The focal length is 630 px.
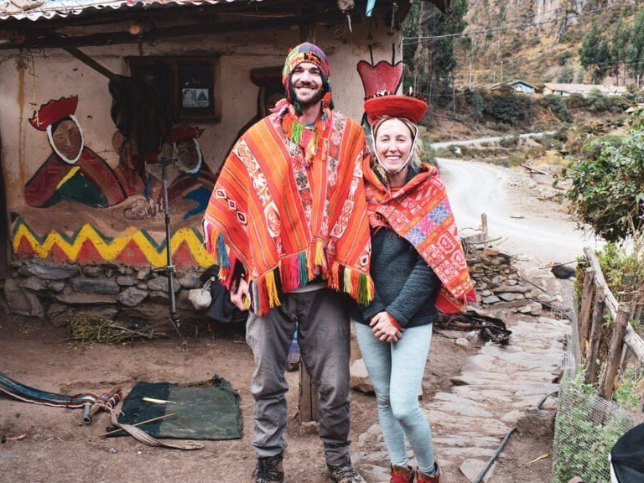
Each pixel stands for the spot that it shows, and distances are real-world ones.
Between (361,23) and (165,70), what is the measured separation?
1.91 metres

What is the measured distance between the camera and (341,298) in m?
2.96

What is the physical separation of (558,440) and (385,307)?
134 centimetres

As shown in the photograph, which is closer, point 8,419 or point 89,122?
point 8,419

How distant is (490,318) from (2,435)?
5.43 meters

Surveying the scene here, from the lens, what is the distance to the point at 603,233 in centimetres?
684

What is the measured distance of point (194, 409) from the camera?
4.53m

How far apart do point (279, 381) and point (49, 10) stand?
11.5 feet

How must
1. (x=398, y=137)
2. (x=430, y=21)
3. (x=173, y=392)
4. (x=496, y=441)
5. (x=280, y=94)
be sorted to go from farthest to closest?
(x=430, y=21)
(x=280, y=94)
(x=173, y=392)
(x=496, y=441)
(x=398, y=137)

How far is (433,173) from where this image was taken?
9.03 ft

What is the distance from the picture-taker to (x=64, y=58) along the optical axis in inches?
240

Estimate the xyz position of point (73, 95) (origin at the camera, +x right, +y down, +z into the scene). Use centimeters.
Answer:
(-241, -142, 612)

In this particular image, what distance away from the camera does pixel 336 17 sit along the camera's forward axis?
4.82 metres

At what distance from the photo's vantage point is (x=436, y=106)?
46850 mm

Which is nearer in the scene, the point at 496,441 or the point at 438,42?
the point at 496,441

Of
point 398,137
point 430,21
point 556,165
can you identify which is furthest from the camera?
point 430,21

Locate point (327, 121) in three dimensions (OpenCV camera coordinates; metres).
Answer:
(0.03, -0.56, 2.92)

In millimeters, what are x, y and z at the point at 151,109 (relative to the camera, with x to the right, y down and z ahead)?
(-1580, -1223, 5847)

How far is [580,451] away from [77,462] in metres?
2.76

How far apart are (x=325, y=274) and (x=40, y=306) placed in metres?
4.62

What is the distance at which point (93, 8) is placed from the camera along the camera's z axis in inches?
179

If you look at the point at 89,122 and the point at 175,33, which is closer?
the point at 175,33

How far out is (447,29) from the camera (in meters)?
44.5
